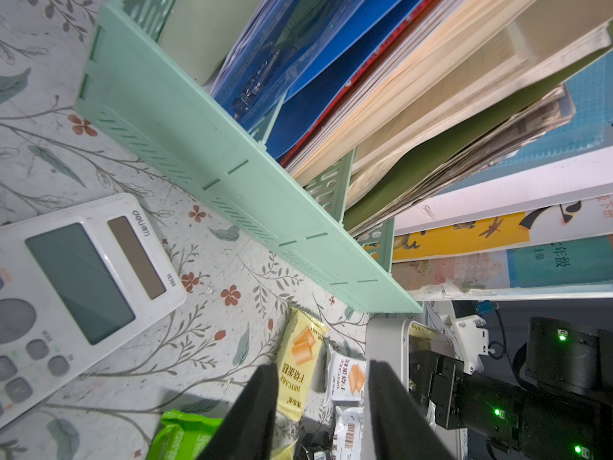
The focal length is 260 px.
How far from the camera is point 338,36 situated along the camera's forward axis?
131 mm

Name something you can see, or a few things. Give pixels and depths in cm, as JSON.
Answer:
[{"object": "white calculator", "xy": [52, 302], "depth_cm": 13.6}, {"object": "mint green file organiser", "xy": [210, 151], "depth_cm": 16.3}]

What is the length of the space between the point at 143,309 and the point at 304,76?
164 millimetres

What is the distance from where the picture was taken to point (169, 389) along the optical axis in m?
0.177

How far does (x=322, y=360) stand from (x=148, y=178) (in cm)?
23.2

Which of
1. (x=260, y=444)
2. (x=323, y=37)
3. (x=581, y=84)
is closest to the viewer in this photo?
(x=260, y=444)

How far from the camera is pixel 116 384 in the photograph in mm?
159

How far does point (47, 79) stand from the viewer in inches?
6.35

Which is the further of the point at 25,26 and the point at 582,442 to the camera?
the point at 582,442

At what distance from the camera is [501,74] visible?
0.141 m

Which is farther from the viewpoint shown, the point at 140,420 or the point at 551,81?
the point at 140,420

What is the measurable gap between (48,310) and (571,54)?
0.285 m

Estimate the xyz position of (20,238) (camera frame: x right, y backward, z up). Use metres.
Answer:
(-0.139, -0.133, -0.004)

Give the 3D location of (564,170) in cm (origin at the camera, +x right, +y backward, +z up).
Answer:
(20.6, -19.4, 4.4)

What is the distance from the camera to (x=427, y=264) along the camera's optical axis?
275mm

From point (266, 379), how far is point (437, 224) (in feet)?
0.858

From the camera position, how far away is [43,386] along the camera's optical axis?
0.129 m

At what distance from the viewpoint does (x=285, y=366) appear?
0.741 ft
